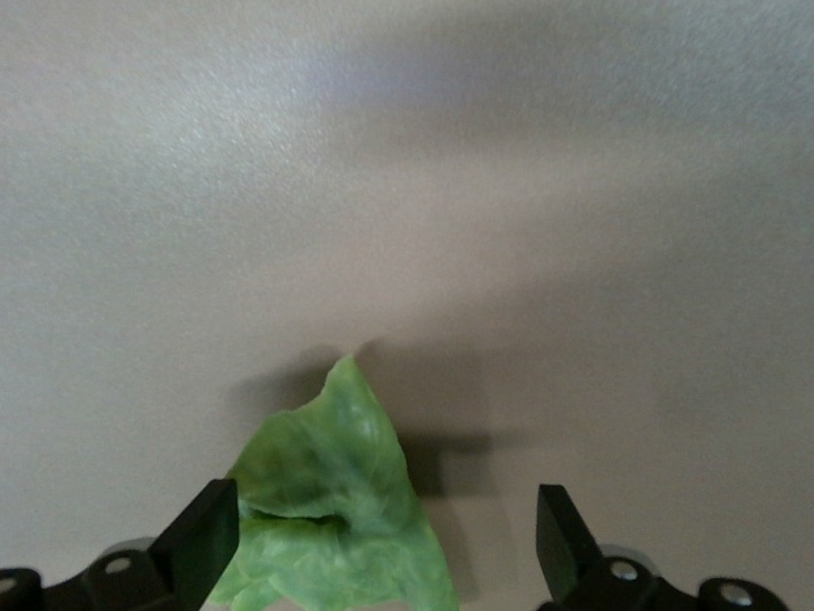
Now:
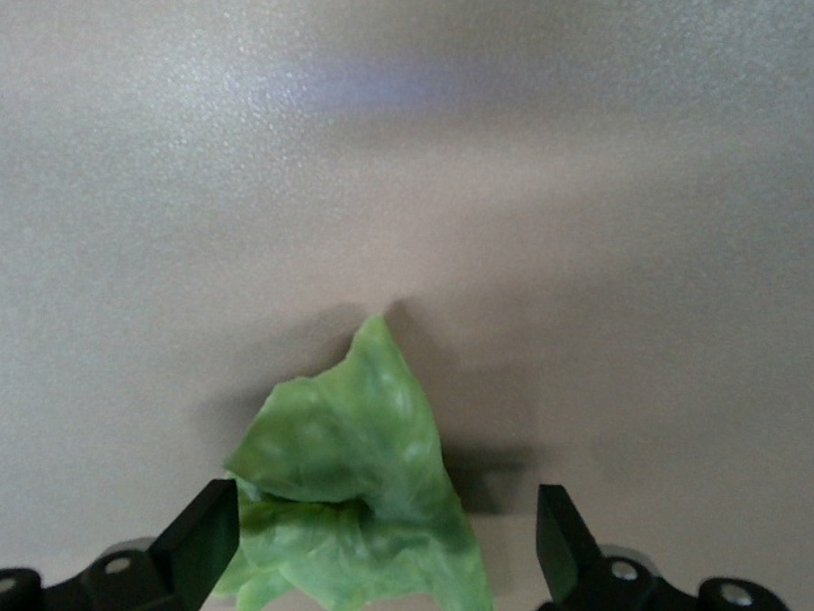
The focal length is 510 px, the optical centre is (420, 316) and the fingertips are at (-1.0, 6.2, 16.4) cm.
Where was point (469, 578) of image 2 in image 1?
[436, 584]
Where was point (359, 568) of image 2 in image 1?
[339, 577]
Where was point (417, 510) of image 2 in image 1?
[386, 523]
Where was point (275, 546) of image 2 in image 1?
[264, 558]
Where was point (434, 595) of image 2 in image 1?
[407, 602]
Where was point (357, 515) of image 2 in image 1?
[335, 529]
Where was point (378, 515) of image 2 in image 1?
[353, 528]
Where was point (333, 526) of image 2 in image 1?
[315, 539]
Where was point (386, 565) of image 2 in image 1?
[362, 574]
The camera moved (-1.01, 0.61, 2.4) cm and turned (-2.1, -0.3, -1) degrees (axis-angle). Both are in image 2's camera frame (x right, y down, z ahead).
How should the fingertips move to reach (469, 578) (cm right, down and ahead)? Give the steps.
In image 1: (436, 584)
Lens distortion: small
Without the rotation = (436, 584) rotated by (2.1, 0.3, 1) degrees = (434, 561)
Shift in x = 434 - 469 = -35 px
Pixels from centre = 434 - 420 = 14 px
Depth = (focal length * move right - pixels from centre * move ahead) / shift = (510 * (-1.01) - 14 * 2.4) / (-35) = (-515.1 - 33.6) / (-35) = -548.7 / (-35) = 15.7 cm
Right of the camera = (x - centre x) * depth / focal length = (469 - 420) * 15.7 / 510 = 1.5 cm
Down from the camera = (y - centre y) * depth / focal length = (578 - 316) * 15.7 / 510 = 8.1 cm
From the fingertips = (right, down, depth) - fingertips = (1.5, 8.1, 15.7) - (-1.0, 6.2, 16.4) = (2.5, 1.9, -0.7) cm
Would the fingertips close on that exact spot? no
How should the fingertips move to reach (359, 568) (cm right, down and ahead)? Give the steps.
In image 1: (339, 577)
Lens distortion: small
Without the rotation = (339, 577) rotated by (2.1, 0.3, 1) degrees = (339, 552)
Shift in x = 339 - 359 = -20 px
Pixels from centre = 339 - 420 = -81 px
Depth = (focal length * move right - pixels from centre * move ahead) / shift = (510 * (-1.01) - (-81) * 2.4) / (-20) = (-515.1 - (-194.4)) / (-20) = -320.7 / (-20) = 16.0 cm
Right of the camera = (x - centre x) * depth / focal length = (359 - 420) * 16.0 / 510 = -1.9 cm
Down from the camera = (y - centre y) * depth / focal length = (568 - 316) * 16.0 / 510 = 7.9 cm
From the fingertips = (right, down, depth) - fingertips = (-1.9, 7.9, 16.0) - (-1.0, 6.2, 16.4) = (-0.9, 1.7, -0.4) cm
Would the fingertips close on that exact spot? maybe
